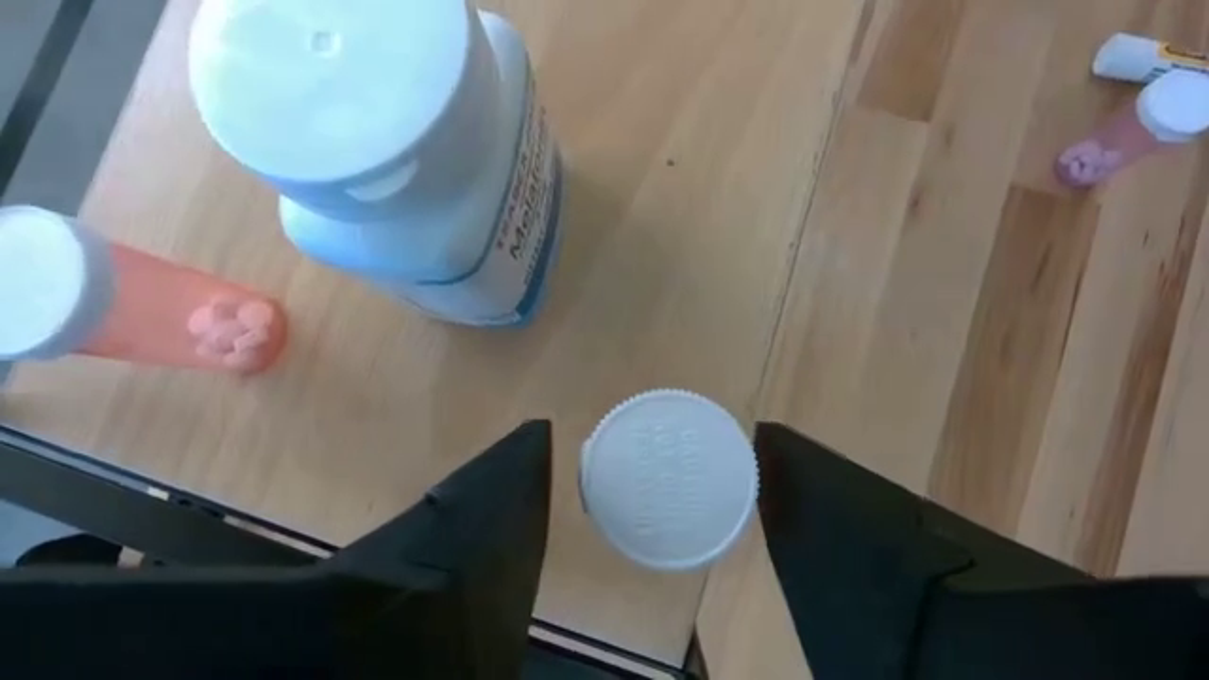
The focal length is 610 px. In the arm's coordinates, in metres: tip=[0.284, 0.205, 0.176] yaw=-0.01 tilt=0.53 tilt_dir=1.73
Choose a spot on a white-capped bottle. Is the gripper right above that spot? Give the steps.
White-capped bottle: pixel (667, 478)
Where the gripper would land: (665, 451)
Gap right in the image ≈ 0.001 m
Gap up in the image ≈ -0.004 m
Image right, in the arm's axes = (cos(yaw), sin(yaw)) = (cos(-0.01), sin(-0.01)) = (1.000, -0.010)
Image up, in the arm's axes = (-sin(yaw), cos(yaw)) = (0.010, 1.000)
Move = gap right × image right + gap up × image up = 0.001 × (1.000, -0.010) + (-0.004) × (0.010, 1.000) = (0.001, -0.004) m
New position = tip + move = (0.284, 0.205) + (0.001, -0.004) = (0.285, 0.201) m
Distance to move = √(0.001² + (-0.004)²) = 0.004 m
Lined up (within 0.02 m)? 0.004 < 0.02, so yes
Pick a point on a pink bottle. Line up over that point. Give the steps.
Pink bottle: pixel (182, 323)
Where the gripper would land: (665, 451)
Gap right in the image ≈ -0.102 m
Gap up in the image ≈ 0.028 m
Image right, in the arm's axes = (cos(yaw), sin(yaw)) = (cos(-0.01), sin(-0.01)) = (1.000, -0.010)
Image up, in the arm's axes = (-sin(yaw), cos(yaw)) = (0.010, 1.000)
Move = gap right × image right + gap up × image up = -0.102 × (1.000, -0.010) + 0.028 × (0.010, 1.000) = (-0.102, 0.029) m
New position = tip + move = (0.284, 0.205) + (-0.102, 0.029) = (0.182, 0.234) m
Distance to move = √((-0.102)² + 0.029²) = 0.106 m
Lined up before moving (within 0.02 m)? 0.106 ≥ 0.02, so no
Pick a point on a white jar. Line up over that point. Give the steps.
White jar: pixel (407, 161)
Where the gripper would land: (665, 451)
Gap right in the image ≈ -0.032 m
Gap up in the image ≈ 0.039 m
Image right, in the arm's axes = (cos(yaw), sin(yaw)) = (cos(-0.01), sin(-0.01)) = (1.000, -0.010)
Image up, in the arm's axes = (-sin(yaw), cos(yaw)) = (0.010, 1.000)
Move = gap right × image right + gap up × image up = -0.032 × (1.000, -0.010) + 0.039 × (0.010, 1.000) = (-0.032, 0.039) m
New position = tip + move = (0.284, 0.205) + (-0.032, 0.039) = (0.252, 0.244) m
Distance to move = √((-0.032)² + 0.039²) = 0.050 m
Lined up before moving (within 0.02 m)? 0.050 ≥ 0.02, so no
